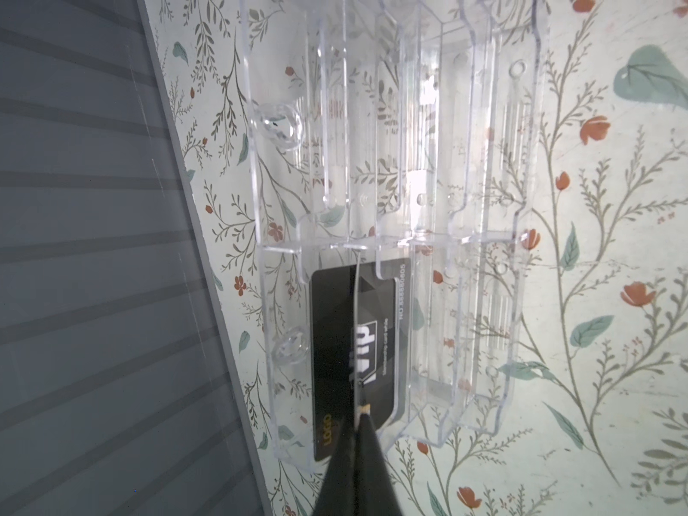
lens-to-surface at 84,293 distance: 27.5 centimetres
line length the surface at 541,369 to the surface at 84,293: 36.7 centimetres
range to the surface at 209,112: 28.1 centimetres
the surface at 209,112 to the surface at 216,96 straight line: 1.7 centimetres
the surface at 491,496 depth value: 19.0 centimetres
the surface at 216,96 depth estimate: 27.2 centimetres
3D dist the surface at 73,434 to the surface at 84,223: 17.1 centimetres
